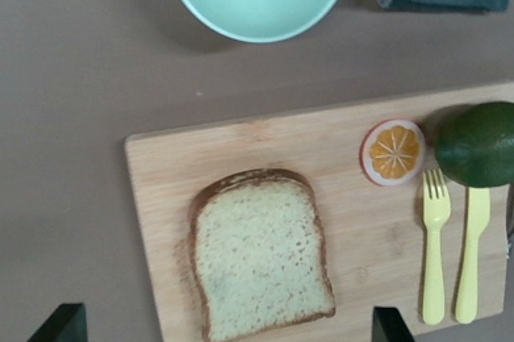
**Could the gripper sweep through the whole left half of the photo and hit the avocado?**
No

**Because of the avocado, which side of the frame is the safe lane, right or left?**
Left

